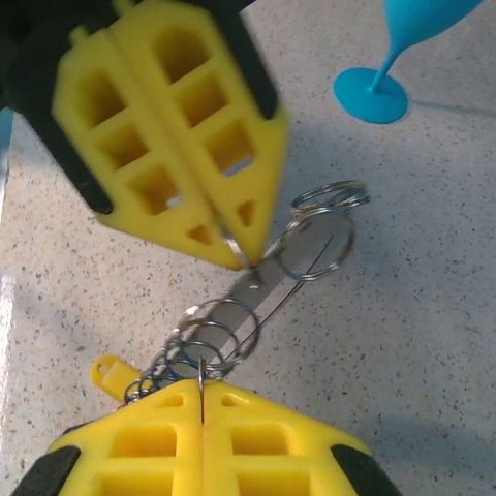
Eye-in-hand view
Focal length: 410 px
Question: the depth at the yellow key? In inches, please. Round it. Number only.
Answer: 10

Question: What does the yellow key measure across? In inches, please. Round it. Number only.
Answer: 1

